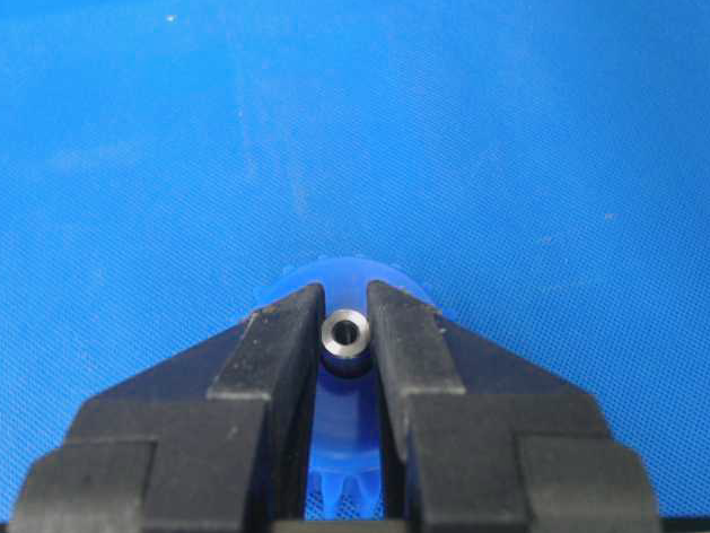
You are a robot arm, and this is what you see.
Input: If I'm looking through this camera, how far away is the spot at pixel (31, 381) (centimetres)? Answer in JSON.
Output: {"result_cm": 20.5}
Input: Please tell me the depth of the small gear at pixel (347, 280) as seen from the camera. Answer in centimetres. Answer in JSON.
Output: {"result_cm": 18.4}
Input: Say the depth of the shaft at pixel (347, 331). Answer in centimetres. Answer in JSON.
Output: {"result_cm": 15.8}
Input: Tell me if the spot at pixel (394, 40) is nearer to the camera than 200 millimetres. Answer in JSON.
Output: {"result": false}
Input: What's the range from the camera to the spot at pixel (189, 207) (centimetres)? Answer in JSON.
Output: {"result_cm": 23.2}
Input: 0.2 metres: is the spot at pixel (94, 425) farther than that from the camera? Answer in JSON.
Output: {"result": false}
